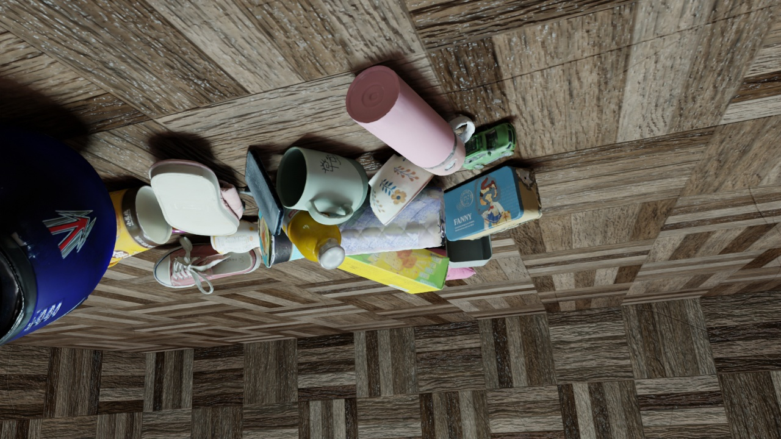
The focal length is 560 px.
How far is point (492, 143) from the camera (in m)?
0.723
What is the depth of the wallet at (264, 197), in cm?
79.1
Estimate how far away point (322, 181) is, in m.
0.726
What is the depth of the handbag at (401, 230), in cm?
89.9
